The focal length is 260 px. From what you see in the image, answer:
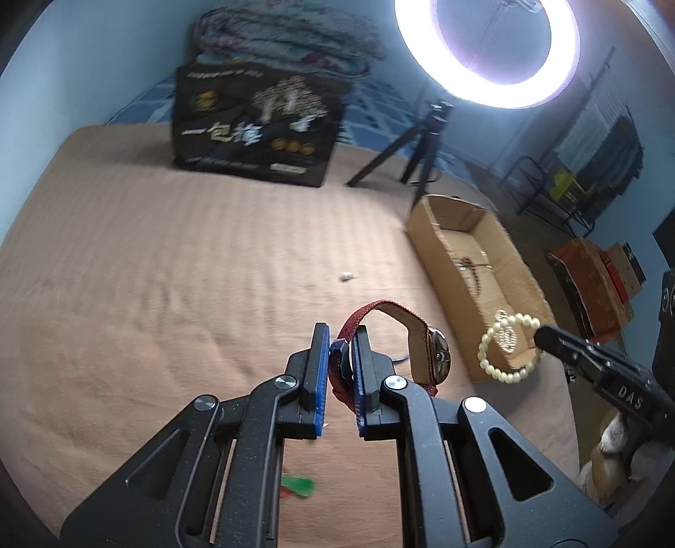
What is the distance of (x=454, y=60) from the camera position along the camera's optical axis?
224mm

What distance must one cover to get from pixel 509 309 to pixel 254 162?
1.488 feet

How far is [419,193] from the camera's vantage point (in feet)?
1.205

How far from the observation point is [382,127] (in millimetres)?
673

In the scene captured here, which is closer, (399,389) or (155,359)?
(399,389)

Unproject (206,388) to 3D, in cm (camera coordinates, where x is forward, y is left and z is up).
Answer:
(18.0, 11.0, -10.2)

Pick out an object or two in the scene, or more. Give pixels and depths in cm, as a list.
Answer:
- wristwatch (437, 352): 11.9 cm

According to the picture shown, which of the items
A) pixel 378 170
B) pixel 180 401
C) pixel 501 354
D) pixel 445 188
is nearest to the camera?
pixel 180 401

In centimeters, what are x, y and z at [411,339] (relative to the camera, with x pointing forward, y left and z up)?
(13.0, -3.9, -3.8)

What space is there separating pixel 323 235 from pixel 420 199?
0.162 metres

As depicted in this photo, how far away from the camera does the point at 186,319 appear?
0.207 metres

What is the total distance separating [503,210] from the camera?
4.864 feet

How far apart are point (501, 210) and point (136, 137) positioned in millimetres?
1870

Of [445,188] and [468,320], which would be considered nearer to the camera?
[468,320]

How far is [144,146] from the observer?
1.024 feet

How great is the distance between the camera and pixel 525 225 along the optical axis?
1.503 meters

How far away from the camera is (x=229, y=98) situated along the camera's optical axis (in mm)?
265

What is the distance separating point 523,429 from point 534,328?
22.6 cm
